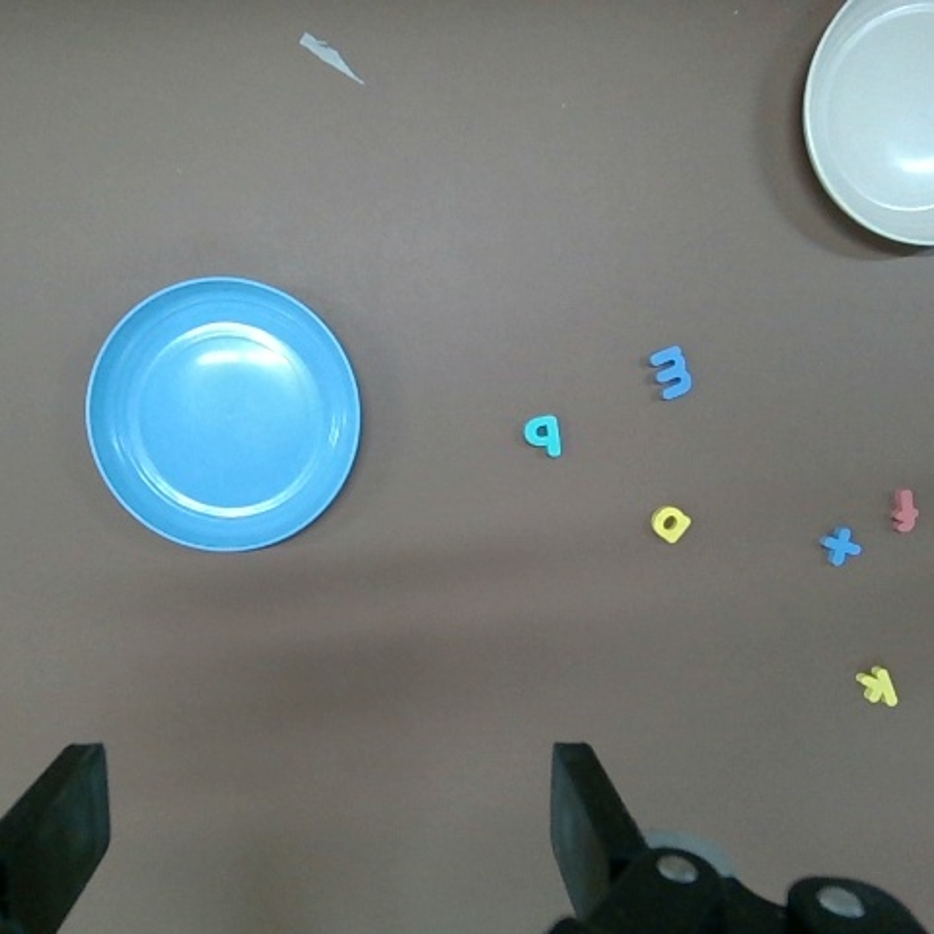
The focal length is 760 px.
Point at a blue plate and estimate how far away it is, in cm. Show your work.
Location: (226, 413)
Opposite edges: (86, 415), (362, 415)
Span in pixels = 362 - 86 = 276 px
Physical span ≈ 19.9 cm
Depth = focal length × physical span / span in pixels = 760 × 19.9 / 276 = 54.8 cm
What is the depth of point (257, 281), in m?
0.557
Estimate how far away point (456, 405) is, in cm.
56.9
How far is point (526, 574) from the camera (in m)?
0.583
